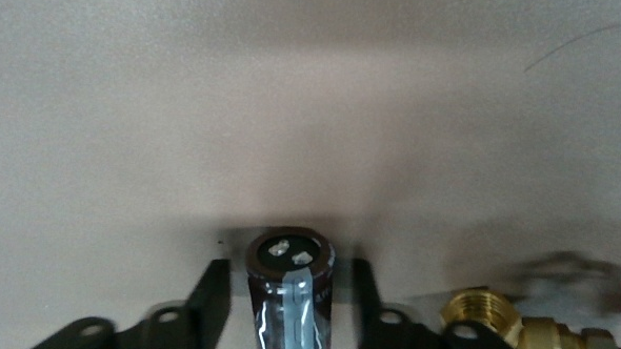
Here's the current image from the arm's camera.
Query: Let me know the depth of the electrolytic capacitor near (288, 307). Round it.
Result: 13 cm.
